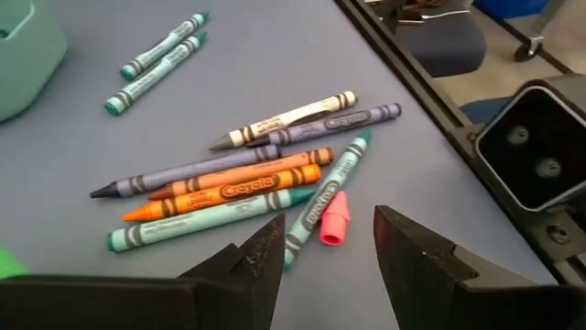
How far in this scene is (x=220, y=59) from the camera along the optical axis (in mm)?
206

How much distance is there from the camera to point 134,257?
0.126 m

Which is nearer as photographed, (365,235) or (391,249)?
(391,249)

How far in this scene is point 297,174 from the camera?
0.144m

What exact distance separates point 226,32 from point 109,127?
4.47 inches

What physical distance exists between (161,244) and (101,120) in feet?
0.299

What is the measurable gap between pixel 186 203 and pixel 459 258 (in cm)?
11.0

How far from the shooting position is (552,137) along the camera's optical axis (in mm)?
115

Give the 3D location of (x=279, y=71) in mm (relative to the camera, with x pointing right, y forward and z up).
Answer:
(-11, 201, 66)

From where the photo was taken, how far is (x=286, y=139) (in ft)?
0.523

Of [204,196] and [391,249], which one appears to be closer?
[391,249]

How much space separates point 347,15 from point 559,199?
0.203 m

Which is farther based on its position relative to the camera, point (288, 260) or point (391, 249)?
point (288, 260)

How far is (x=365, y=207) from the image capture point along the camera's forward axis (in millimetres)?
144

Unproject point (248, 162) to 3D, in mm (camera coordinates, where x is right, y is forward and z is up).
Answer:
(-24, 150, 3)

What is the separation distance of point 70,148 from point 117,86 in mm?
52

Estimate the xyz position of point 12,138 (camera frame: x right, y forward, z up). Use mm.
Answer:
(-154, 160, 16)

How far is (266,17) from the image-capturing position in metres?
0.241

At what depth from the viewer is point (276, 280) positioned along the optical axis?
8.7 centimetres

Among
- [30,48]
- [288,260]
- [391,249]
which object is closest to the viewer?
[391,249]

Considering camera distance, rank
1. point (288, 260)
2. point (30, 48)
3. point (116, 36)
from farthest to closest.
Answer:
point (116, 36)
point (30, 48)
point (288, 260)

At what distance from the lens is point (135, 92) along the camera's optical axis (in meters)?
0.176

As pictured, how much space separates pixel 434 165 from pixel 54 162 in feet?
0.658
